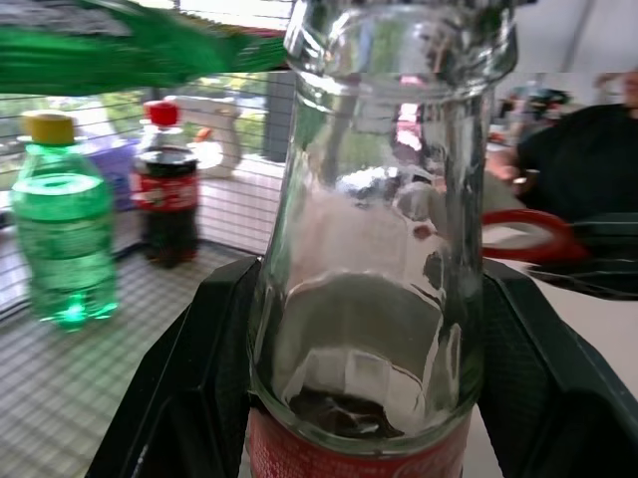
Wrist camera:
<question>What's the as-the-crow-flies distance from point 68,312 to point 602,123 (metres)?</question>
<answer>1.061 m</answer>
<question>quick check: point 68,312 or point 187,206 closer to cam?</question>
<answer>Point 68,312</answer>
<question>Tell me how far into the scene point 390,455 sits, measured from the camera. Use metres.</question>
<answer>0.064 m</answer>
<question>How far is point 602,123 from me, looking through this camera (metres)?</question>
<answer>0.880 m</answer>
